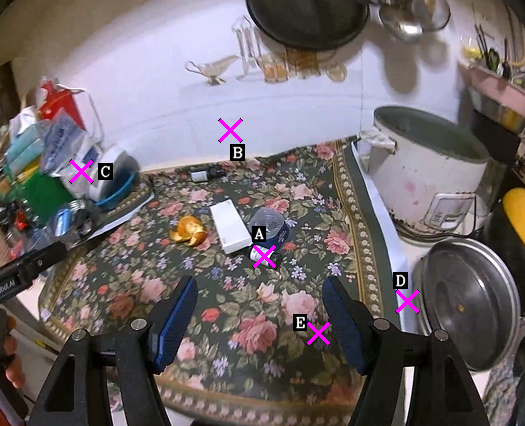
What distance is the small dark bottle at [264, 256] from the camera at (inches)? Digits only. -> 13.8
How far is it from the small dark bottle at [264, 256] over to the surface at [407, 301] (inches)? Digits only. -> 9.5
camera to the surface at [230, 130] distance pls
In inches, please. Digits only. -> 21.2
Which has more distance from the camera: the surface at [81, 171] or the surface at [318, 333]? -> surface at [81, 171]
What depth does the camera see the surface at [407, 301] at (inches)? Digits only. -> 10.2
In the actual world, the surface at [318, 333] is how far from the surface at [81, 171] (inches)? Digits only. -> 27.3
